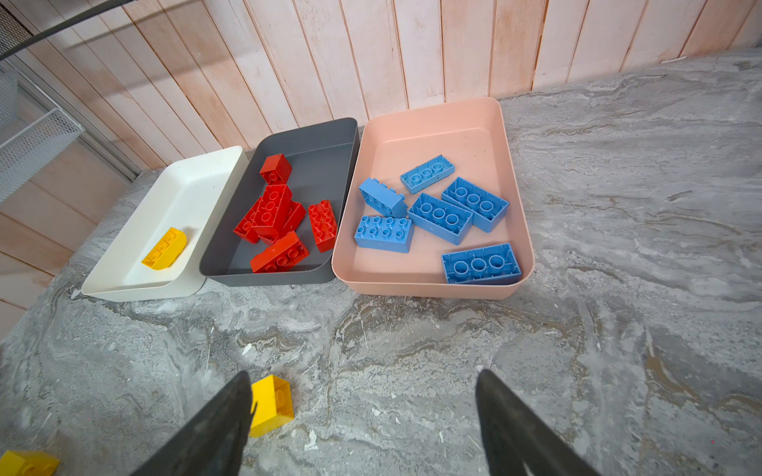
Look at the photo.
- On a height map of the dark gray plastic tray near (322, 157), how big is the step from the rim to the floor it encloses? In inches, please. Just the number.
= 1.5
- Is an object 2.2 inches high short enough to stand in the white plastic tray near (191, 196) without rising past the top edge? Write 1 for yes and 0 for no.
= 0
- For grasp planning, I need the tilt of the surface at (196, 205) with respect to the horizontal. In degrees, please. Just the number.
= 1
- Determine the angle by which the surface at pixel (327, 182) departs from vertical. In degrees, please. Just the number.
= 90
